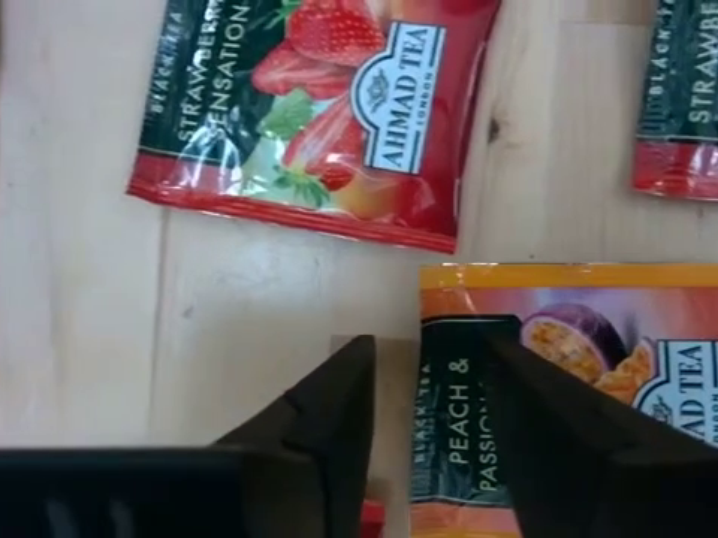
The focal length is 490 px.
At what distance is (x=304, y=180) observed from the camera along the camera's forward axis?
108 millimetres

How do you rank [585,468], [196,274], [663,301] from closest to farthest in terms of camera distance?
[585,468] < [663,301] < [196,274]

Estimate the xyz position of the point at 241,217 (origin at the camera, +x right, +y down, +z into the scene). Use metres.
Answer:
(-0.026, -0.012, 0.112)

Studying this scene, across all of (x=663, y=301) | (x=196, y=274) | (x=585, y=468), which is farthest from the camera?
(x=196, y=274)

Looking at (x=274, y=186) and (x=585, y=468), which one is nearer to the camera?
(x=585, y=468)

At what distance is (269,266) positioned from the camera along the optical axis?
114mm

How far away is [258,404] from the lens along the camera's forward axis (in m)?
0.116

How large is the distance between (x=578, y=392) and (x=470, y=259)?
0.136 ft

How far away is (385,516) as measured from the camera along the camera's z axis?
11.1 cm

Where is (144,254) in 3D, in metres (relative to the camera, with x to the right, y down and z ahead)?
(-0.051, -0.003, 0.119)

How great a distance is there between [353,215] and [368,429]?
45 millimetres

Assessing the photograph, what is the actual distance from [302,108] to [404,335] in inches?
2.17

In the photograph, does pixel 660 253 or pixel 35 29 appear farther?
pixel 35 29

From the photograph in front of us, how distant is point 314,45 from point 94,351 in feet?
0.294

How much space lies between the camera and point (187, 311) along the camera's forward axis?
118 millimetres

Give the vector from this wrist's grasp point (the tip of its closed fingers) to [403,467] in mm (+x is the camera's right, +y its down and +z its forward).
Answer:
(-6, 26, 2)

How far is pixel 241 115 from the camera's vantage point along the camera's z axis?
4.33 inches

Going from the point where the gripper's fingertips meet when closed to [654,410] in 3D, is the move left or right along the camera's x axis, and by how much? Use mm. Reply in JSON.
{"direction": "right", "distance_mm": 45}

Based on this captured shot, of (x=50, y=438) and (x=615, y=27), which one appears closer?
(x=615, y=27)

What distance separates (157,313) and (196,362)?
0.050 ft

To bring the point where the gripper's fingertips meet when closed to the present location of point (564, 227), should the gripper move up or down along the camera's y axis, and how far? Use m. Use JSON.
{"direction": "up", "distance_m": 0.029}

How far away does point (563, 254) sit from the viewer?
10.4cm

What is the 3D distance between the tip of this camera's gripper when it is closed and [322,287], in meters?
0.030

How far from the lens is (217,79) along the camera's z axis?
0.111 m

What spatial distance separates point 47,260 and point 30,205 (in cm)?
1.4

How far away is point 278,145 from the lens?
0.109m

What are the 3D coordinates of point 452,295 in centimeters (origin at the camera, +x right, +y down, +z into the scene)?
(2.0, 0.6, 10.4)
